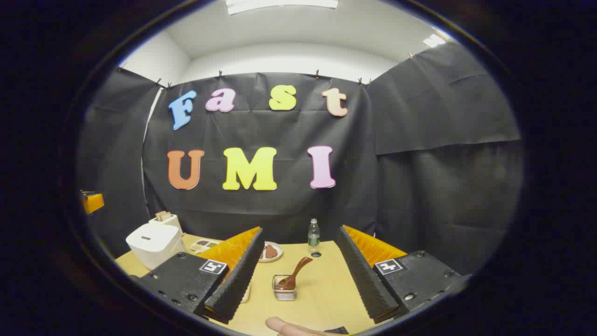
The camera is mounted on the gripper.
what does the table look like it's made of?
It looks like light-coloured wood or a wood-look laminate.

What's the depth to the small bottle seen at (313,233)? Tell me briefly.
Somewhere near 671 mm.

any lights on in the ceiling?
Yes, they're on.

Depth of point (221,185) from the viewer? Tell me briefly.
Maybe 858 mm.

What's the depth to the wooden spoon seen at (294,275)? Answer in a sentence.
I'd say 364 mm.

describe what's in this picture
A fisheye view past two black and orange gripper fingers shows a light tabletop with a clear bottle, a plate, a small container with a brown utensil and a white box-like item, in front of black curtains with colourful letters reading "Fast UMI".

